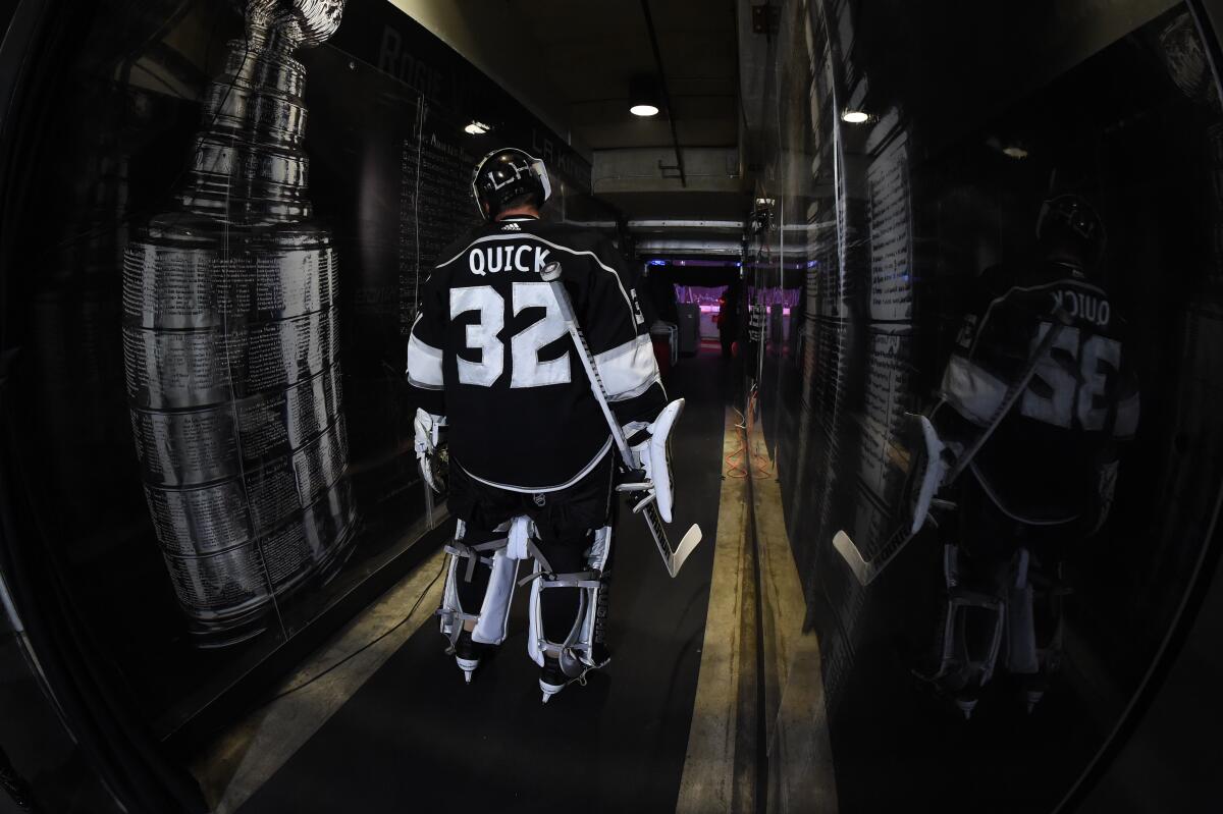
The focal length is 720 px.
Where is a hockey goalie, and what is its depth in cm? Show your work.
Position in the image: (534, 422)
Edges: (525, 153), (544, 701)
Apparent span = sqrt((544 - 525)^2 + (701 - 153)^2) = 548 px
Physical span ≈ 182.8 cm
Depth = focal length * physical span / apparent span = 720 * 182.8 / 548 = 240.2 cm
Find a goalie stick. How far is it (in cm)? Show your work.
Position in the image: (616, 429)
Edges: (546, 265), (679, 571)
Apparent span = sqrt((679 - 546)^2 + (571 - 265)^2) = 334 px
Physical span ≈ 110.9 cm
Depth = focal length * physical span / apparent span = 720 * 110.9 / 334 = 239.1 cm
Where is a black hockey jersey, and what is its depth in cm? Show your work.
Position in the image: (530, 353)
Edges: (520, 218), (539, 491)
Apparent span = sqrt((539 - 520)^2 + (491 - 218)^2) = 274 px
Physical span ≈ 89.2 cm
Depth = focal length * physical span / apparent span = 720 * 89.2 / 274 = 234.4 cm
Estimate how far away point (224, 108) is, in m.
2.241
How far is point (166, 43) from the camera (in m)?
2.051
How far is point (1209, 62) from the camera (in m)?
0.775
